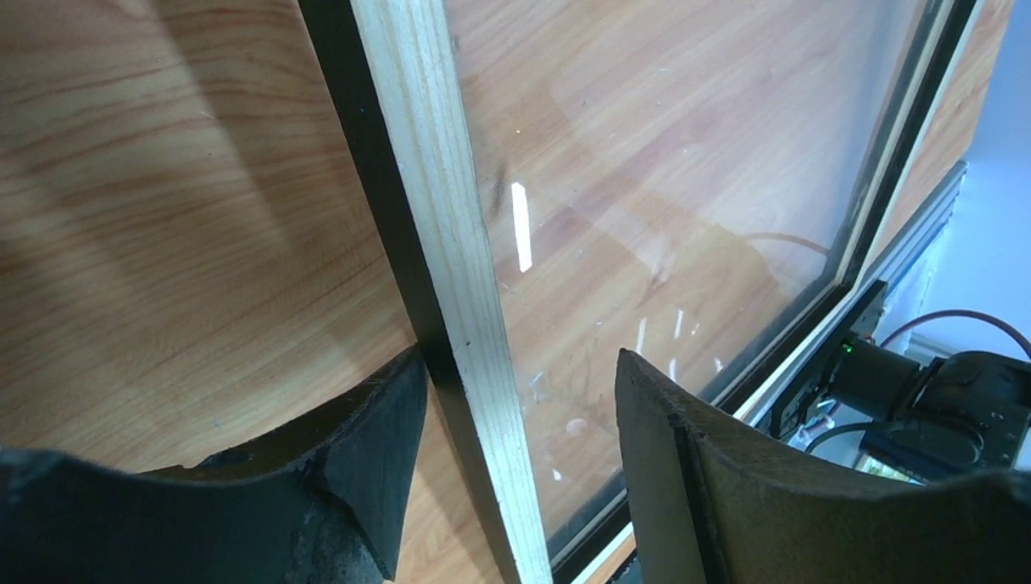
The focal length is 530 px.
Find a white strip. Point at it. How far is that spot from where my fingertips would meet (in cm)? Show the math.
Where the fingertips would meet: pixel (520, 359), depth: about 14.9 cm
White strip: pixel (520, 207), depth: about 17.4 cm
Ahead = object depth - fingertip depth = 17.4 - 14.9 = 2.5 cm
Right of the fingertips: about 0.0 cm
Down from the fingertips: about -4.7 cm
Distance = sqrt(ahead^2 + right^2 + down^2) = sqrt(2.5^2 + 0.0^2 + (-4.7)^2) = 5.3 cm
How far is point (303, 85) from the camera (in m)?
0.119
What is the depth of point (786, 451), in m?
0.081
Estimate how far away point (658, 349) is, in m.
0.272
